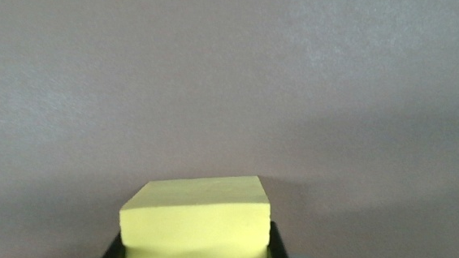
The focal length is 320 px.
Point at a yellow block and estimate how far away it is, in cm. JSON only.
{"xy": [197, 234], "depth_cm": 12.7}
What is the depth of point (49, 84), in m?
0.19
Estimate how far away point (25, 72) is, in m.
0.19
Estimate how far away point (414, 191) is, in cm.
18.4
